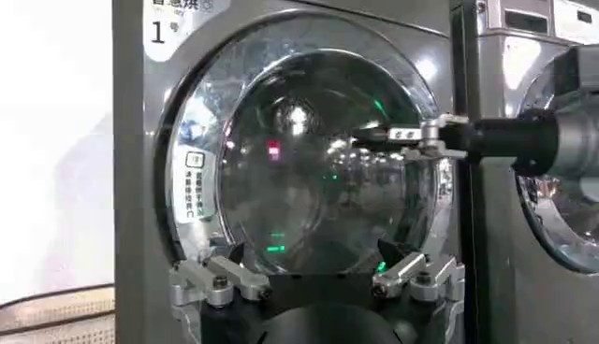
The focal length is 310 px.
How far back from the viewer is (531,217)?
716 millimetres

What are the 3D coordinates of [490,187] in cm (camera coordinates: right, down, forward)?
(45.4, 3.5, 72.1)

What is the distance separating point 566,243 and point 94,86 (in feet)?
4.971

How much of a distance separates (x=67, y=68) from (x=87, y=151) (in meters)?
0.297

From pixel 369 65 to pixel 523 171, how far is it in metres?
0.329

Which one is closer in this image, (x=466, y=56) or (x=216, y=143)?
(x=216, y=143)

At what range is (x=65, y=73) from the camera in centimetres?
107.2

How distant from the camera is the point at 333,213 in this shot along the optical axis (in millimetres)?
580

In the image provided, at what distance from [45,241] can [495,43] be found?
1.461 m

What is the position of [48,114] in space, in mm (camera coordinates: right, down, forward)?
(-855, -199, 1050)

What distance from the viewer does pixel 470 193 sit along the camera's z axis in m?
0.738

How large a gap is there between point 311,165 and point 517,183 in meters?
0.494

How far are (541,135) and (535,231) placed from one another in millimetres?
573

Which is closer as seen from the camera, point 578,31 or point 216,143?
point 216,143

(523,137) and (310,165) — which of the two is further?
(310,165)

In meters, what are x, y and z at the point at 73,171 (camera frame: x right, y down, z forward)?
(-0.787, -0.003, 1.076)

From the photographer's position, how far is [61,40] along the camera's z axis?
1.070m

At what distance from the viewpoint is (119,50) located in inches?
17.50

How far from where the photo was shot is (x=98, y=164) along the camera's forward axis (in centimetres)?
111.0

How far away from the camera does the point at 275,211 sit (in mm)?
551

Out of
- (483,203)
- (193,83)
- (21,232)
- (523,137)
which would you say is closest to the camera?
(523,137)

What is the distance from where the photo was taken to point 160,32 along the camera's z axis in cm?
44.5

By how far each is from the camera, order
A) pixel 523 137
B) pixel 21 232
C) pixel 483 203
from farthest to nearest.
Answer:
pixel 21 232 > pixel 483 203 > pixel 523 137
